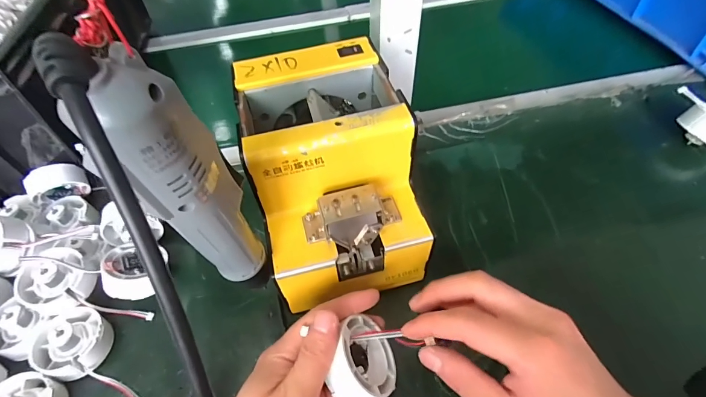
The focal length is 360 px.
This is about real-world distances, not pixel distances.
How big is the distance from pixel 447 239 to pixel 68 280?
0.35 meters

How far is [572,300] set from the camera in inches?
12.69

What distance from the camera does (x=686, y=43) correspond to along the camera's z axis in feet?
1.67

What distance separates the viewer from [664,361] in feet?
0.98

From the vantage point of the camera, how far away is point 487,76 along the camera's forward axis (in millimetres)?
1039

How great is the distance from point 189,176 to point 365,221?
0.15 m

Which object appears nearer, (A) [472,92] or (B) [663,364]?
(B) [663,364]

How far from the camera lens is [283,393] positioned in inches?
8.23

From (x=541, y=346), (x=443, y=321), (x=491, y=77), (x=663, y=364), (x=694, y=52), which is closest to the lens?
(x=541, y=346)

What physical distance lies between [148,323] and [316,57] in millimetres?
282

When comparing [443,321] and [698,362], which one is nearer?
[443,321]

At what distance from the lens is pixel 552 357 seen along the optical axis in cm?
19.5

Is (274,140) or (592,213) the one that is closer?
(274,140)

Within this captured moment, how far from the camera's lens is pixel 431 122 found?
45.7cm

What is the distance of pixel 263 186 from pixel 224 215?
0.251 feet

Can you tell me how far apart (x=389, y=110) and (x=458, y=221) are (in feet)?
0.53

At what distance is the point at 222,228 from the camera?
0.628 ft

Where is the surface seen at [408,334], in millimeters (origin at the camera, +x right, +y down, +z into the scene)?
(35, 88, 238)

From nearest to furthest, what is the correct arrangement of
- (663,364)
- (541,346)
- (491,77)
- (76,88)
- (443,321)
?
1. (76,88)
2. (541,346)
3. (443,321)
4. (663,364)
5. (491,77)

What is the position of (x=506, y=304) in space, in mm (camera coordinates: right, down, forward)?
(91, 63, 221)

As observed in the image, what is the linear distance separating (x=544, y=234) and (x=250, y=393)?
0.984 ft

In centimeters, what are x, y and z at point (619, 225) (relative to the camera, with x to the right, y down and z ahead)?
(25.5, 2.5, 35.9)

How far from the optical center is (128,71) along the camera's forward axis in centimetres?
11.8
